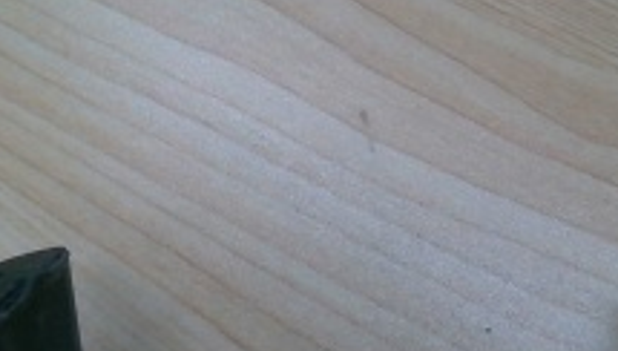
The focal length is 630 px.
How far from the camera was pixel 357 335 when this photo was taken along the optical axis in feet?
0.32

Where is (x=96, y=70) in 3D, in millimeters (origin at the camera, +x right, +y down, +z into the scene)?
(-42, -21, 127)

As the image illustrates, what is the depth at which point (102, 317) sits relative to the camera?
10.0cm

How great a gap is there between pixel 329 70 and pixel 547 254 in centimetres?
5.4

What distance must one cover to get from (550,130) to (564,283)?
0.03 meters

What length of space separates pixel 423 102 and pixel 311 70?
2.3 centimetres

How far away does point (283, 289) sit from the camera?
0.10m

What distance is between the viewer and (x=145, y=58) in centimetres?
12.8

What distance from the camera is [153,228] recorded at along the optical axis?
108 millimetres

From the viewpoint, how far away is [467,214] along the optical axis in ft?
0.35

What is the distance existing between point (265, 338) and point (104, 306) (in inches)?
1.06

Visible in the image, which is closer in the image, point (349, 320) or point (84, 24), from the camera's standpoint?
point (349, 320)

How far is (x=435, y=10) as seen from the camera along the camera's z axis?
0.13 m

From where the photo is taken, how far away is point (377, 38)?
5.08 inches

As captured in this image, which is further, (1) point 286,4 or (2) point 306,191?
(1) point 286,4

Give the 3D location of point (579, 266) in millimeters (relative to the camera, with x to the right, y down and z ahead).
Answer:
(45, 15, 102)

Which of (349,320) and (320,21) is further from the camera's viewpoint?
(320,21)

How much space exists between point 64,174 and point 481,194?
7.5 centimetres

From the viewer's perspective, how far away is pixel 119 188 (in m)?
0.11

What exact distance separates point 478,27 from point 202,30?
0.06 m

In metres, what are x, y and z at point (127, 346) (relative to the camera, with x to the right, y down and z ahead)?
(-0.028, 0.027, 0.097)
